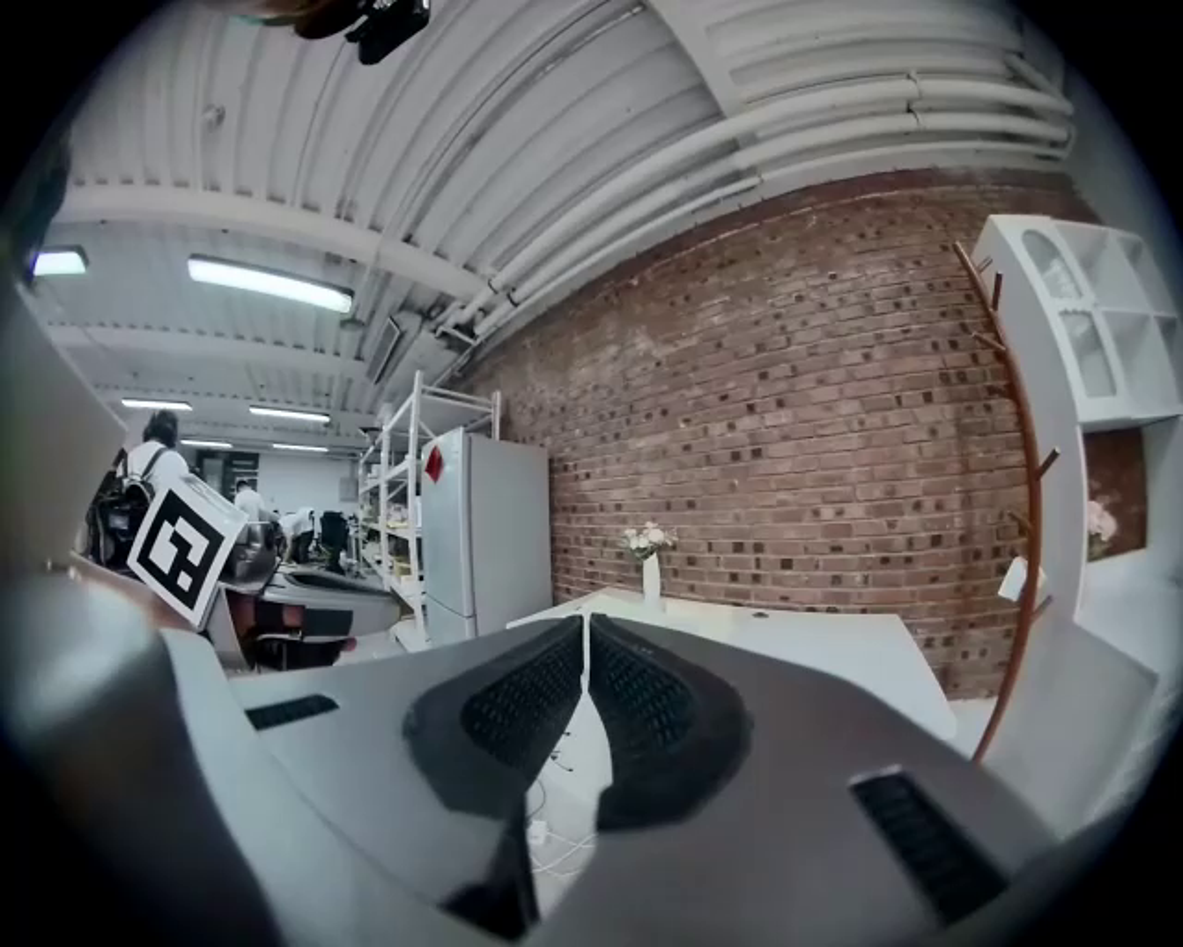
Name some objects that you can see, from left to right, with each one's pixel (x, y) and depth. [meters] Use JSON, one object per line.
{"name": "white metal shelving rack", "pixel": [392, 465], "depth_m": 2.492}
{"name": "silver refrigerator", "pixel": [487, 535], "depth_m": 1.212}
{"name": "white flower vase", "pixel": [653, 598], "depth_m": 1.107}

